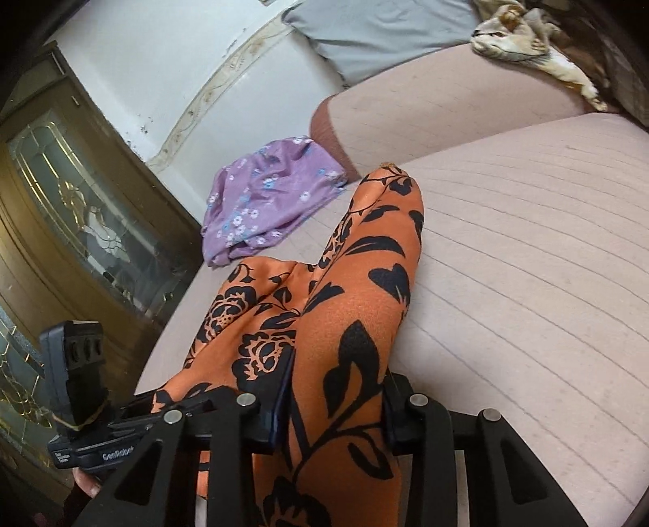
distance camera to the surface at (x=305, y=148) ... 22.5 inches.
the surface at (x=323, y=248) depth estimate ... 15.6 inches.
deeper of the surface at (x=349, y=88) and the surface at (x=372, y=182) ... The surface at (x=349, y=88).
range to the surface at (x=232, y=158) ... 36.8 inches.
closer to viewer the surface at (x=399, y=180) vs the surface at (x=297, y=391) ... The surface at (x=297, y=391).
